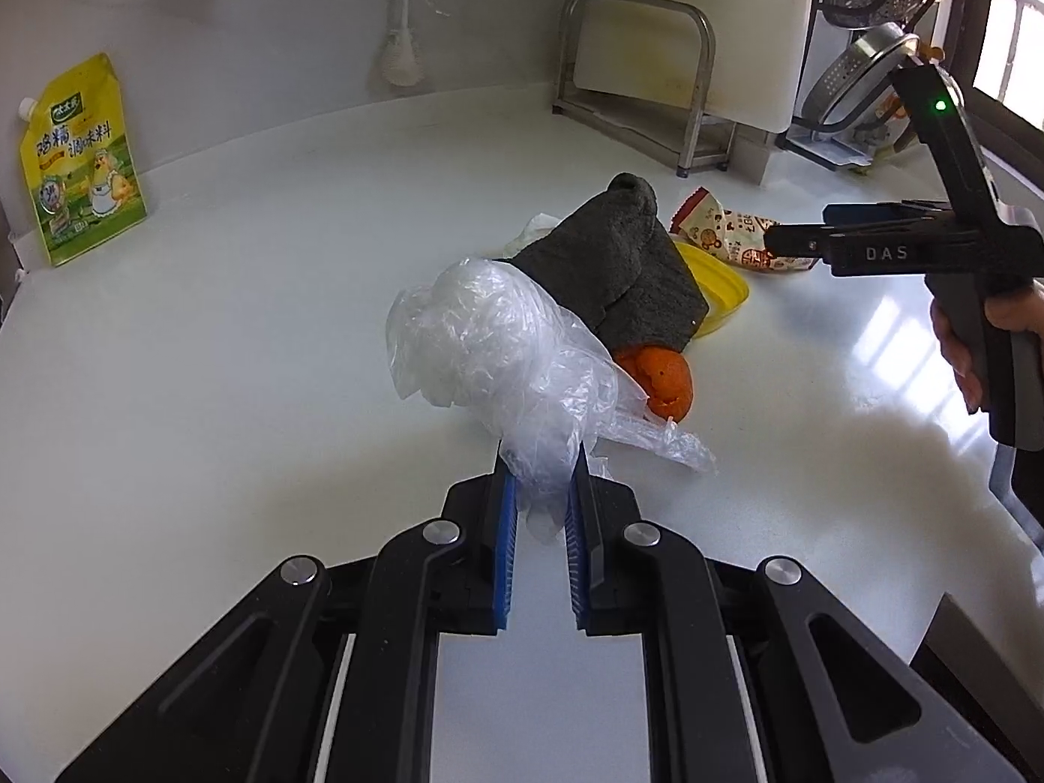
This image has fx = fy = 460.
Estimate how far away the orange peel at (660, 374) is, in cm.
20.0
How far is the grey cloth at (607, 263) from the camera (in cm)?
22.1
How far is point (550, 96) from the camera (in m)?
0.531
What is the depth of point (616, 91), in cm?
45.2
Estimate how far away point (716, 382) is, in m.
0.223
